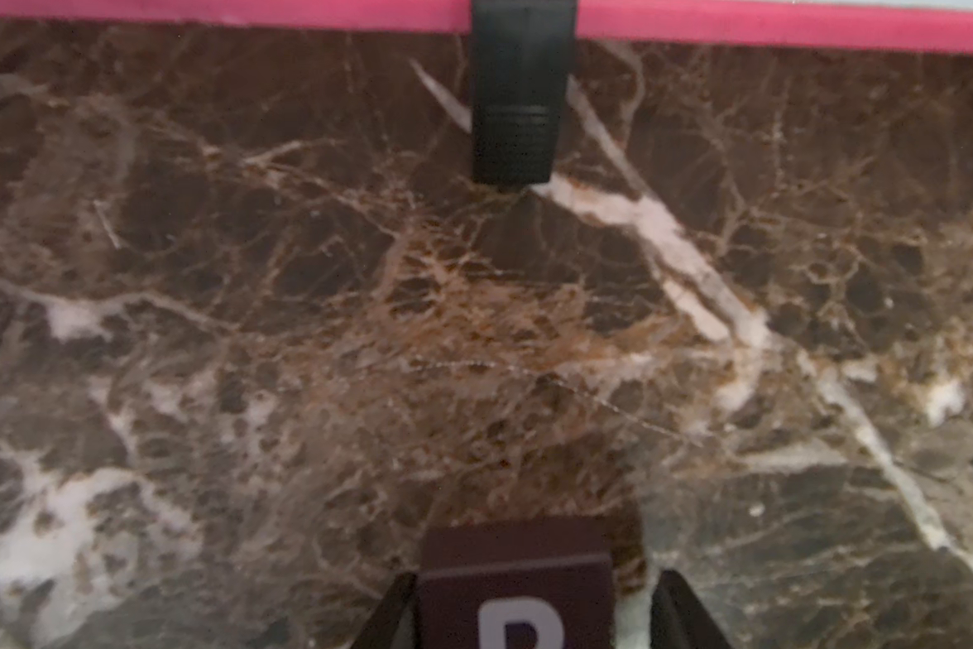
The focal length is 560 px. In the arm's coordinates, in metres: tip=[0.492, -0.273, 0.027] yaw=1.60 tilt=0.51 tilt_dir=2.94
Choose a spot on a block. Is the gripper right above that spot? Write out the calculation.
Block: pixel (512, 582)
Spot straight below the gripper: (535, 602)
Error right in the picture ≈ -0.005 m
Error up in the picture ≈ 0.009 m
Picture right, in the arm's axes = (cos(yaw), sin(yaw)) = (cos(1.60), sin(1.60)) = (-0.029, 1.000)
Picture up, in the arm's axes = (-sin(yaw), cos(yaw)) = (-1.000, -0.029)
Move = error right · picture right + error up · picture up = -0.005 · (-0.029, 1.000) + 0.009 · (-1.000, -0.029) = (-0.009, -0.005) m
Goal = tip + move = (0.492, -0.273) + (-0.009, -0.005) = (0.483, -0.278) m
Length of the move = √((-0.009)² + (-0.005)²) = 0.010 m
Lined up (within 0.02 m)? 0.010 < 0.02, so yes
